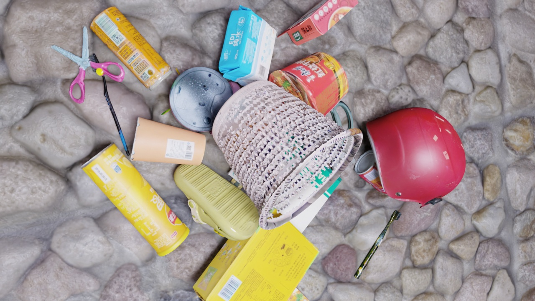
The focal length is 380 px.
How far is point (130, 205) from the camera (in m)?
0.648
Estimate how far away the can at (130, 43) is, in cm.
67.4
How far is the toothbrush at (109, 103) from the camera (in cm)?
68.8
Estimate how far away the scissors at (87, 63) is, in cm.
66.1
